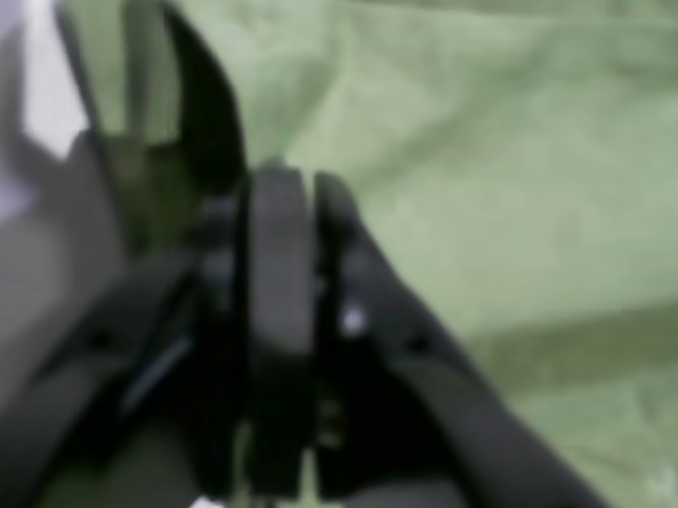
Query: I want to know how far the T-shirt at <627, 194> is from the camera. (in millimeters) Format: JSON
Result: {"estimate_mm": 178}
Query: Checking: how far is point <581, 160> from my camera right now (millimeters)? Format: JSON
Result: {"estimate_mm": 177}
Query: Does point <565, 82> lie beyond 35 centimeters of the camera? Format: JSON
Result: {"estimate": false}
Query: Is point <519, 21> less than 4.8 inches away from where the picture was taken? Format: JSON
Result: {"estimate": false}
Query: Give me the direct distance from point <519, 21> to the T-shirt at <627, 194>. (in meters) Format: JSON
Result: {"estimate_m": 0.045}
